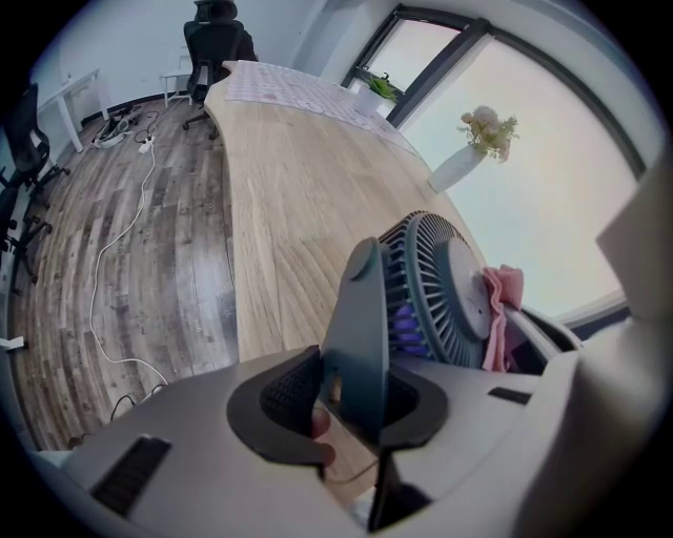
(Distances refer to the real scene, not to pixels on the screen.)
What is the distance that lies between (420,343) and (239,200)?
19.5cm

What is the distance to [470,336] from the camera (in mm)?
78

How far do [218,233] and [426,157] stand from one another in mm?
1432

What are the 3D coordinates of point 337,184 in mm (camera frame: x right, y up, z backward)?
(2, 121, -208)

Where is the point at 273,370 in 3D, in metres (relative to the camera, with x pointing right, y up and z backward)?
(-0.032, -0.052, -0.071)

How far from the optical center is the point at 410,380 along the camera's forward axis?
0.195 feet

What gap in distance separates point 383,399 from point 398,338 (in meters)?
0.039

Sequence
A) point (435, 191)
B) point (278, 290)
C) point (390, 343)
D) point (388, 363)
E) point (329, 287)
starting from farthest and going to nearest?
point (435, 191) > point (329, 287) > point (278, 290) > point (390, 343) > point (388, 363)

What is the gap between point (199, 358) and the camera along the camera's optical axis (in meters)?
0.562

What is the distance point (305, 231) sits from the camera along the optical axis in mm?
158

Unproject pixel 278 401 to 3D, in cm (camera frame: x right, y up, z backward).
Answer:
(-2.8, -6.5, -6.2)

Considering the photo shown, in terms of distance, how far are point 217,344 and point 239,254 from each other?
0.806m

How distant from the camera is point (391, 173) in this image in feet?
1.024

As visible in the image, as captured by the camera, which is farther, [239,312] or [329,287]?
[329,287]

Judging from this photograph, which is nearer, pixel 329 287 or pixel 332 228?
pixel 329 287

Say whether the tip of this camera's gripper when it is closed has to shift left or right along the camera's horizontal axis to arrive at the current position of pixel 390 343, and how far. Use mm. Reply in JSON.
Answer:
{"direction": "right", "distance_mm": 28}

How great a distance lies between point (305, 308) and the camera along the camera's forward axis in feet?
0.430

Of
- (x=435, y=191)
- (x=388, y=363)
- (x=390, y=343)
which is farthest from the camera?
(x=435, y=191)

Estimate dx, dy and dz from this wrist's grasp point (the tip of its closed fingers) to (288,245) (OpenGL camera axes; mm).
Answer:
(-52, 76, -34)

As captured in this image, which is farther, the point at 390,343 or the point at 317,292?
the point at 317,292

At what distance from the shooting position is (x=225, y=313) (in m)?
0.702

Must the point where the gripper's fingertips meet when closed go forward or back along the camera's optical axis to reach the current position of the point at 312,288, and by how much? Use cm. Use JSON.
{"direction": "forward", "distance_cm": 3.0}

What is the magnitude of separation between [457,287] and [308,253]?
4.87 inches

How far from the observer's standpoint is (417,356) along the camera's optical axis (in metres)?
0.088

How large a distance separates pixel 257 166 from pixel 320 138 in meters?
0.160

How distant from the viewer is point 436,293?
0.270 ft

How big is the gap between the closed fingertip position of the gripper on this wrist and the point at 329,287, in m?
0.054
